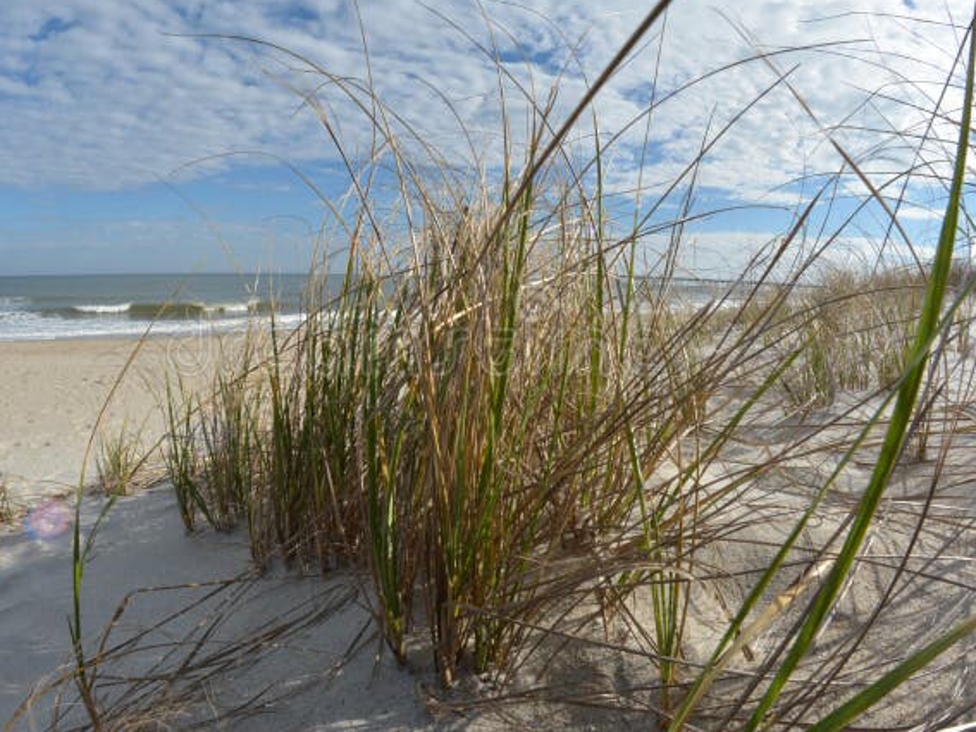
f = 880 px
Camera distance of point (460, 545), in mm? 1863
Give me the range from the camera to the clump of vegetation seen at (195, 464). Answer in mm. 2433
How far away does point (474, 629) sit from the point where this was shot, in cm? 188.9
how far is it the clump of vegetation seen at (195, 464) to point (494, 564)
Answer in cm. 97.2
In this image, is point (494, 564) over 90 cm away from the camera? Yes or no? Yes.
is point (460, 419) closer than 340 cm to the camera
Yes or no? Yes.
